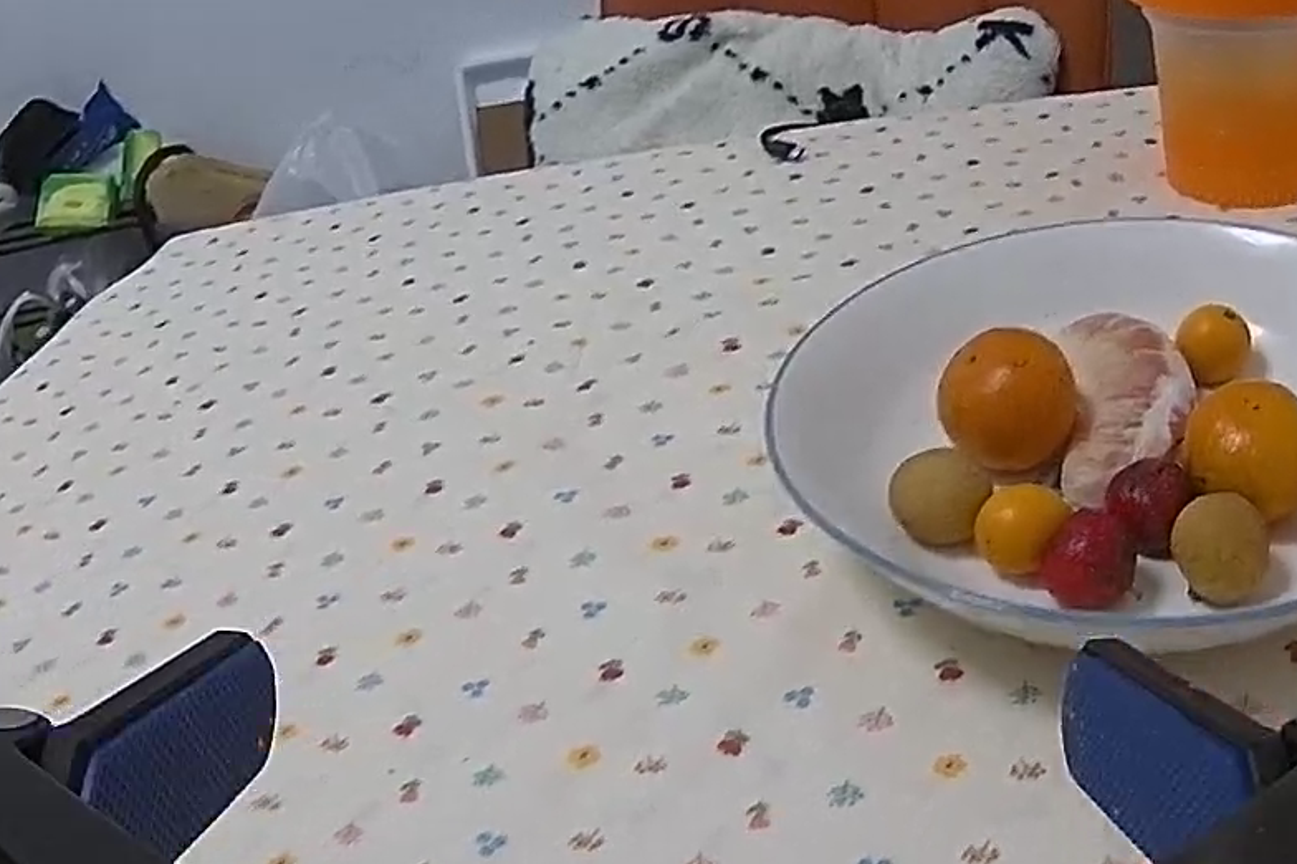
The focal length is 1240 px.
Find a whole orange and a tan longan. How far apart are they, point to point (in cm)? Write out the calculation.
Whole orange: pixel (1009, 399), depth ≈ 33.2 cm
Tan longan: pixel (938, 499), depth ≈ 31.6 cm
Difference across the image ≈ 3.5 cm
Depth difference = 33.2 - 31.6 = 1.6 cm
Distance = √(difference across the image² + depth difference²) = √(3.5² + 1.6²) = 3.8 cm
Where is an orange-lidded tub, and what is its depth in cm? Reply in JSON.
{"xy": [1241, 68], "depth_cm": 45.6}
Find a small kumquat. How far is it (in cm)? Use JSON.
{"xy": [1220, 341], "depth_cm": 35.3}
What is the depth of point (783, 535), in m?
0.355
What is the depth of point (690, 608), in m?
0.334
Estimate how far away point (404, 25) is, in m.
1.884
